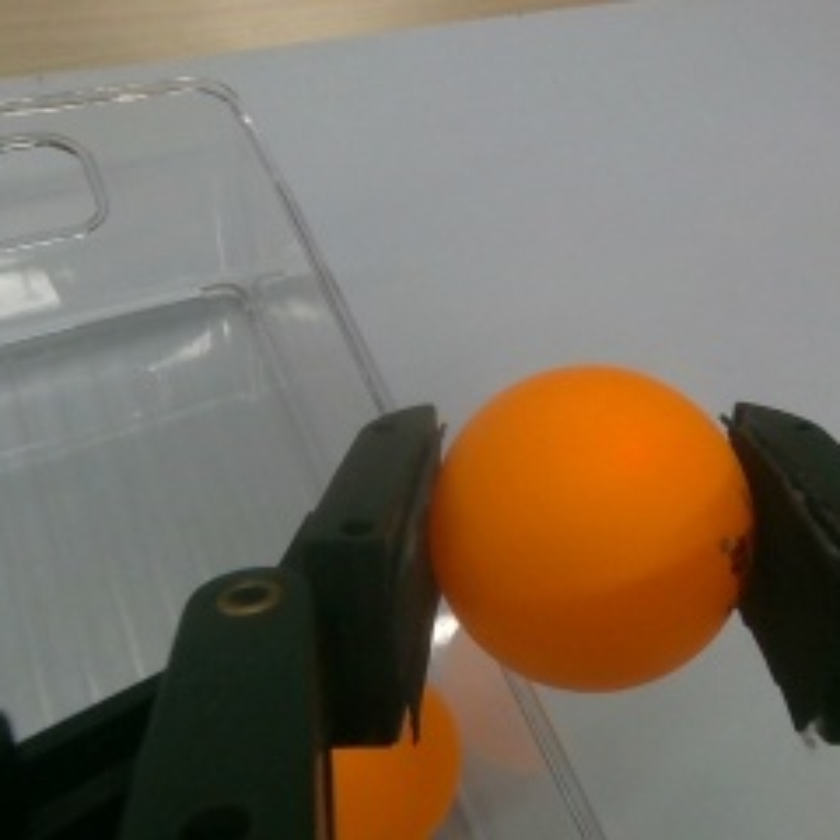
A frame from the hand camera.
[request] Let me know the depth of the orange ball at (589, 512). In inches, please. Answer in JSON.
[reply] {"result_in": 3.2}
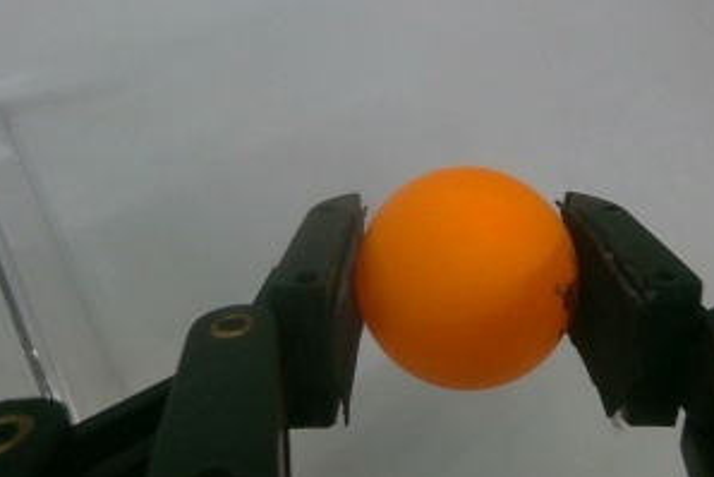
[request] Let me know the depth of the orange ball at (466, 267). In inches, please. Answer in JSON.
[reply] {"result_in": 3.1}
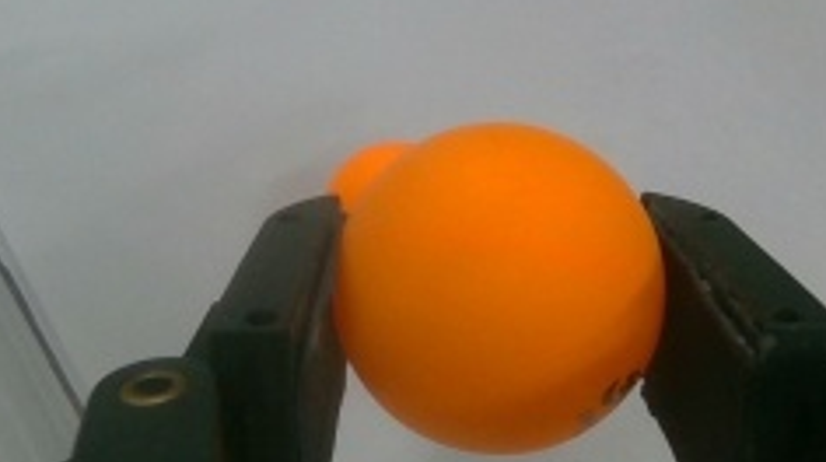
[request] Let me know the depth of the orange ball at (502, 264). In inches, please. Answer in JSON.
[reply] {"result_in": 2.7}
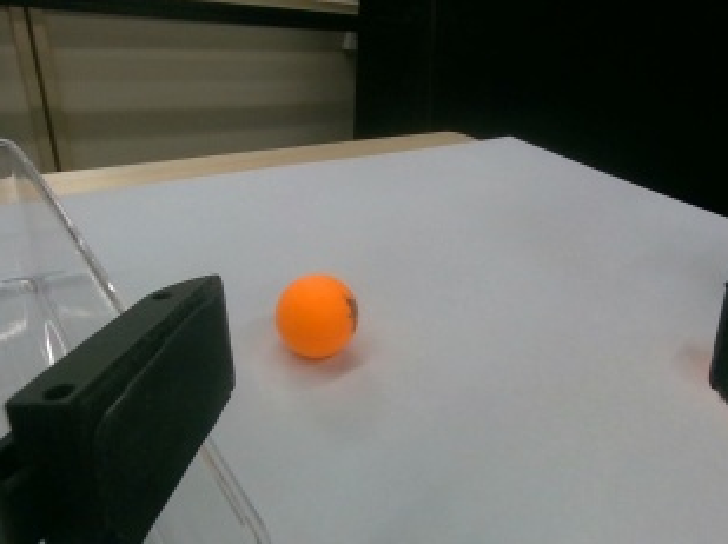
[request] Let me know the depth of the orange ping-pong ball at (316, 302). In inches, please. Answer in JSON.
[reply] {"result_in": 9.3}
